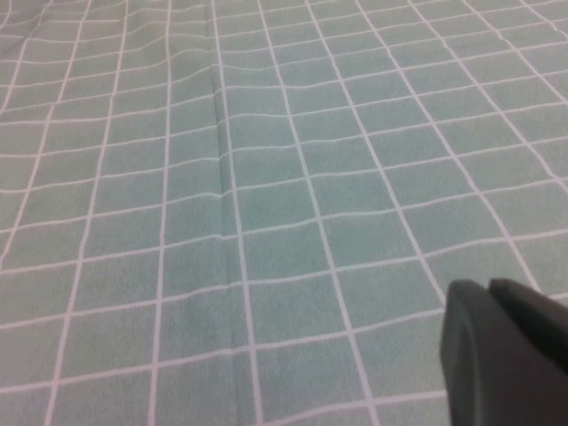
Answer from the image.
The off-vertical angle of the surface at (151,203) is 90 deg.
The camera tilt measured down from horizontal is 42 deg.
